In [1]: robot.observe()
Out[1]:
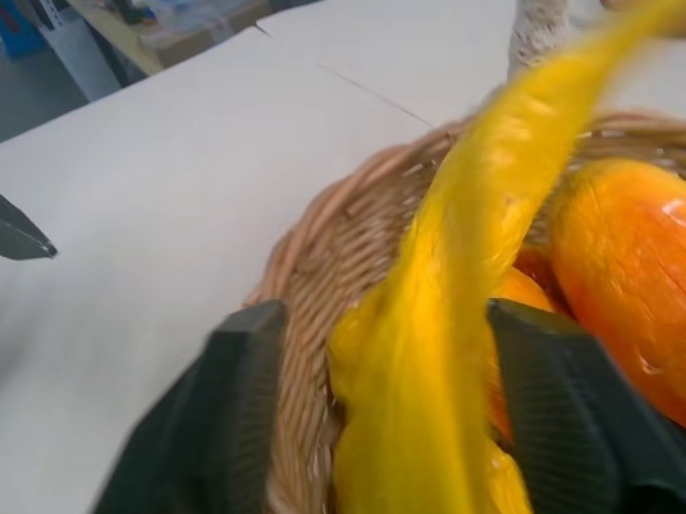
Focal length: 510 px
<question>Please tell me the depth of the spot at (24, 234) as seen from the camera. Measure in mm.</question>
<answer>204 mm.</answer>
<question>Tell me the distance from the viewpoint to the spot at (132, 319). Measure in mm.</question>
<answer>305 mm.</answer>
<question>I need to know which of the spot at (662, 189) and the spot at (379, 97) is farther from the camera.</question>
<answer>The spot at (379, 97).</answer>
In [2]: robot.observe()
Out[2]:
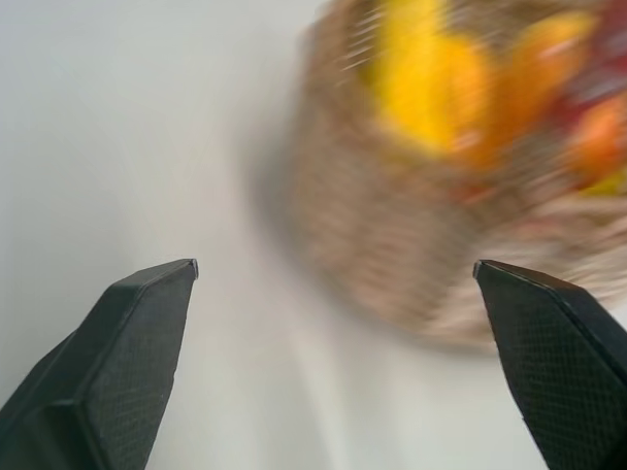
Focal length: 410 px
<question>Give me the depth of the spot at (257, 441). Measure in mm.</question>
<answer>176 mm.</answer>
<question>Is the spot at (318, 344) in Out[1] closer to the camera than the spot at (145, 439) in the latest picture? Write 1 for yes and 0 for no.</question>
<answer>0</answer>
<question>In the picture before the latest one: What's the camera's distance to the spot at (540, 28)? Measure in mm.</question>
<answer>179 mm.</answer>
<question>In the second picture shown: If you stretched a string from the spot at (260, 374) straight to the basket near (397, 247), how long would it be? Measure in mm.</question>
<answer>91 mm.</answer>
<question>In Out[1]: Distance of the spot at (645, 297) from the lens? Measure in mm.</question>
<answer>139 mm.</answer>
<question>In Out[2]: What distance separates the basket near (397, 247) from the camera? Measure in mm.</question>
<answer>161 mm.</answer>
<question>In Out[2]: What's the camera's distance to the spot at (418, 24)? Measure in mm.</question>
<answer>202 mm.</answer>
